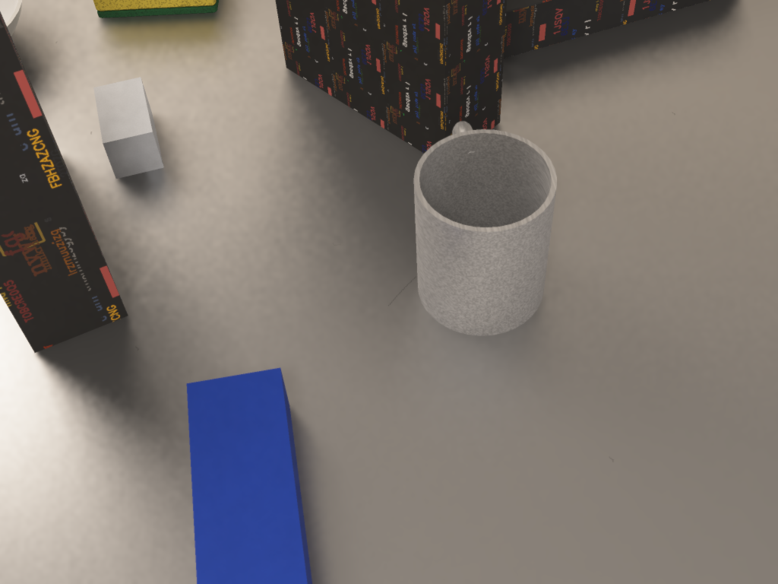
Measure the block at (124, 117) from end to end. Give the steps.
Real span ~ 6.7 cm
Endpoints: (117, 82), (137, 173)
Span in pixels = sqrt((137 - 117)**2 + (173 - 82)**2) = 93 px
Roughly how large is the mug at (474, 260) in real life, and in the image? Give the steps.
Real span ~ 11.8 cm
Endpoints: (466, 333), (491, 130)
Span in pixels = sqrt((491 - 466)**2 + (333 - 130)**2) = 205 px
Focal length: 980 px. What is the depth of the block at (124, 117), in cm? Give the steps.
Distance = focal length * real span / span in pixels = 980 * 6.7 / 93 = 70.6 cm
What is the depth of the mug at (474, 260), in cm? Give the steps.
Distance = focal length * real span / span in pixels = 980 * 11.8 / 205 = 56.4 cm
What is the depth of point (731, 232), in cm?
61.7
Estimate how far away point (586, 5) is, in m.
0.720
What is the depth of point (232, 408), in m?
0.509
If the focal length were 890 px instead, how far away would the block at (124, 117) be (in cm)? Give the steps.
Distance = focal length * real span / span in pixels = 890 * 6.7 / 93 = 64.1 cm
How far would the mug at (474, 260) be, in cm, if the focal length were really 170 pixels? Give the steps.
Distance = focal length * real span / span in pixels = 170 * 11.8 / 205 = 9.8 cm
